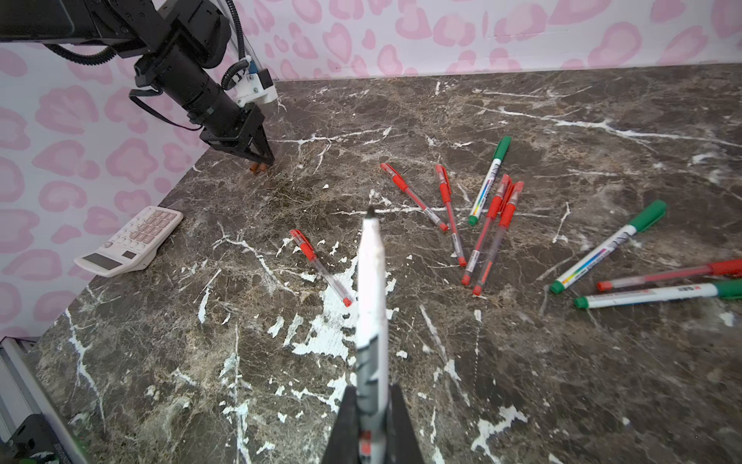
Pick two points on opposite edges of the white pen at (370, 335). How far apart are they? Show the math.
Actual span ≈ 1.0 cm
Opposite edges: (355, 335), (388, 335)
Span in the image = 388 - 355 = 33 px
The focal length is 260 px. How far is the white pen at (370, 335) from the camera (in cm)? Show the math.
Distance from the camera = focal length * actual span / span in the image = 260 * 1.0 / 33 = 7.9 cm
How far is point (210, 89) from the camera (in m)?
0.355
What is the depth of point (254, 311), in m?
0.343
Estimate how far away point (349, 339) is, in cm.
28.9
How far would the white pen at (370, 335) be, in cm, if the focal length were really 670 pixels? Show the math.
Distance from the camera = focal length * actual span / span in the image = 670 * 1.0 / 33 = 20.3 cm
